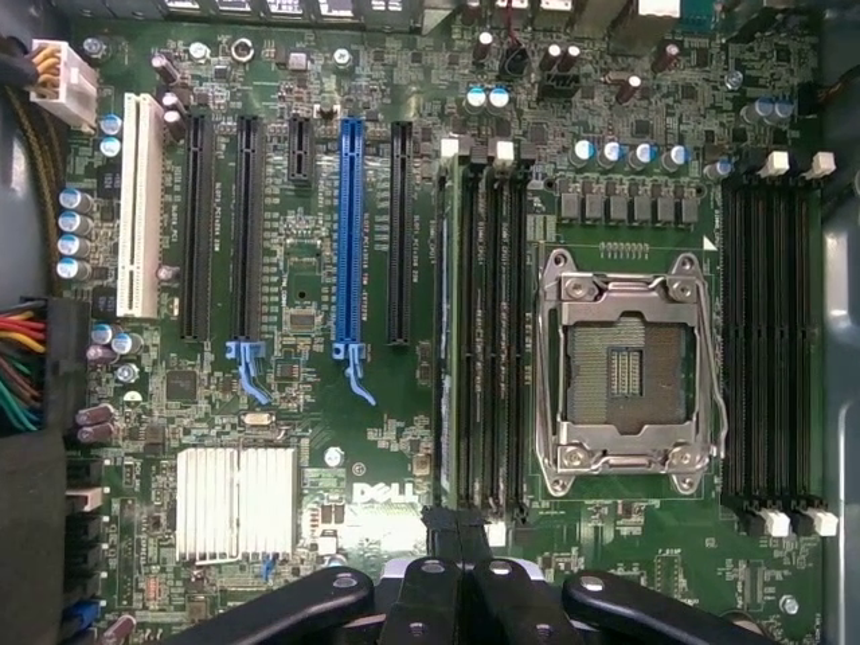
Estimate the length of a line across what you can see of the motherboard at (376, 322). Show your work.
Physical size ≈ 30.4 cm
Edges: (94, 321), (818, 324)
Apparent size = √((818 - 94)² + (324 - 321)²) = 724 px
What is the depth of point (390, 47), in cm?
22.2
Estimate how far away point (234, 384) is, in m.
0.21
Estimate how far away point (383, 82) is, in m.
0.22
